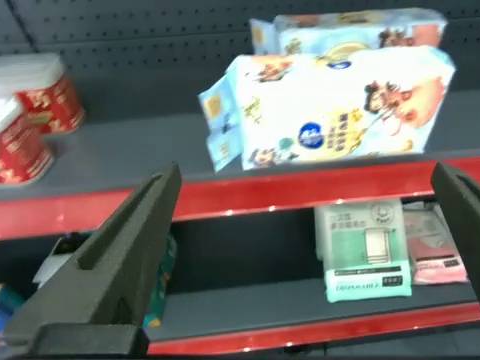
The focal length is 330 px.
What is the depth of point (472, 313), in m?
0.672
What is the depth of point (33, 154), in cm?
34.0
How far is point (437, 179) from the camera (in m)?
0.124
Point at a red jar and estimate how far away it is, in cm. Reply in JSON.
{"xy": [27, 75], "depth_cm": 35.8}
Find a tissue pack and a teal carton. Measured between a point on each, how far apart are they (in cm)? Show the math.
Tissue pack: at (298, 108), depth ≈ 30.6 cm
Teal carton: at (362, 253), depth ≈ 65.3 cm
Offset across the image ≈ 25.0 cm
Depth offset = 65.3 - 30.6 = 34.7 cm
Distance = √(offset across the image² + depth offset²) = √(25.0² + 34.7²) = 42.8 cm
